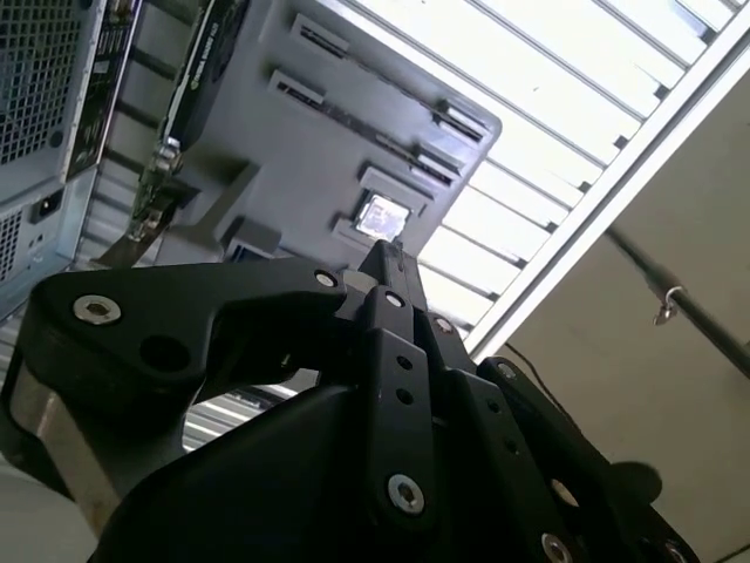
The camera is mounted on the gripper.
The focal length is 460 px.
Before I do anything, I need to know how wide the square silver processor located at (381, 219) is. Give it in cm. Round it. 3 centimetres
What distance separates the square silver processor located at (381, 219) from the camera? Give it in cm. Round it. 36 centimetres
